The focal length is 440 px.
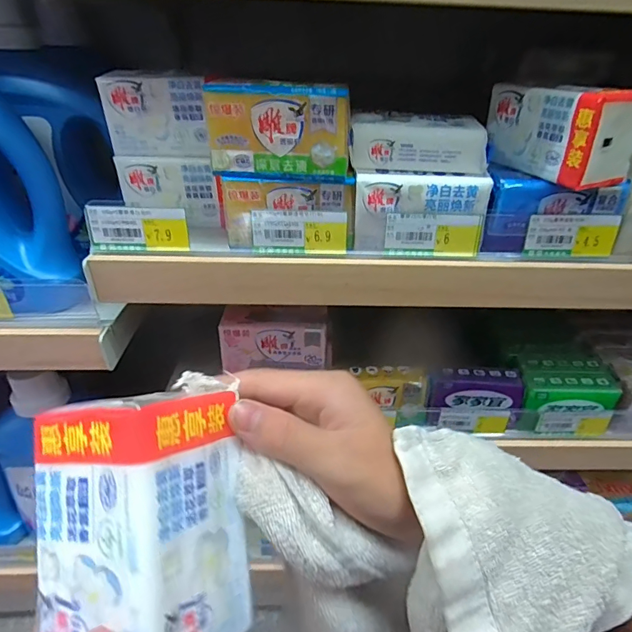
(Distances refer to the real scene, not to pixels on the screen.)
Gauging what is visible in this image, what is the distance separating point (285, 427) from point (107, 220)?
26.2cm

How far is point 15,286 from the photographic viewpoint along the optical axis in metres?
0.418

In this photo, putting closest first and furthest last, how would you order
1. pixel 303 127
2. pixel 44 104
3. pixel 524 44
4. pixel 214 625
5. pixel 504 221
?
pixel 214 625, pixel 303 127, pixel 504 221, pixel 44 104, pixel 524 44

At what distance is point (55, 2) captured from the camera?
1.826 ft

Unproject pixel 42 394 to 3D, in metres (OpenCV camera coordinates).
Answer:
(-0.326, 0.093, 0.545)

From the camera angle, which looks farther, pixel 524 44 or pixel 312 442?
pixel 524 44

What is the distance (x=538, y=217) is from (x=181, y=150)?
0.321 meters

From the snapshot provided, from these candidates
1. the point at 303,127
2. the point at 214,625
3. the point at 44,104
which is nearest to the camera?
the point at 214,625

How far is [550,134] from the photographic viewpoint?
332 mm

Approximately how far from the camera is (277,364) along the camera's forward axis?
0.467 metres

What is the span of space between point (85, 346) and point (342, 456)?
343mm

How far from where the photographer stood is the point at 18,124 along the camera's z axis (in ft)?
1.262

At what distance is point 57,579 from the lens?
0.183m

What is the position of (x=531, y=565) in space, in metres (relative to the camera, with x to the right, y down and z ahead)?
(0.100, 0.115, 0.199)

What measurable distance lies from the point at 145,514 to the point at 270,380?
87 mm

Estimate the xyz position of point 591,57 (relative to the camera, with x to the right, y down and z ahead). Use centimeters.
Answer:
(33.0, -30.9, 50.4)

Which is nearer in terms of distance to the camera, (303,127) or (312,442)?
(312,442)

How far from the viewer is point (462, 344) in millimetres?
696

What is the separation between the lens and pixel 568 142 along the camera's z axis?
320mm

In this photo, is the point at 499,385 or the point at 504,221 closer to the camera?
the point at 504,221

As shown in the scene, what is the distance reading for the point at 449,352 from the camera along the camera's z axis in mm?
711

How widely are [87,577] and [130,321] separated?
32.5 cm

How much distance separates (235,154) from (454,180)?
17.5 centimetres
